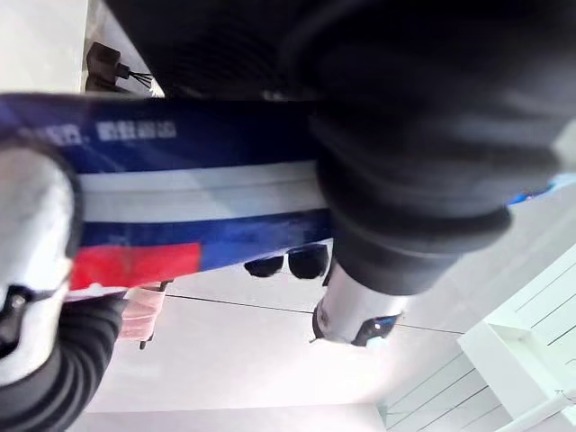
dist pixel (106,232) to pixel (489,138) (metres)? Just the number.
0.153
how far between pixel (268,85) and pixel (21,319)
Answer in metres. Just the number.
0.169
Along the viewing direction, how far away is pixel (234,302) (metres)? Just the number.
1.028
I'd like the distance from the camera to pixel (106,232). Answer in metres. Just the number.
0.129
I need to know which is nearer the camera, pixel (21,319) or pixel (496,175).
pixel (496,175)
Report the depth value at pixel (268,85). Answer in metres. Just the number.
0.102
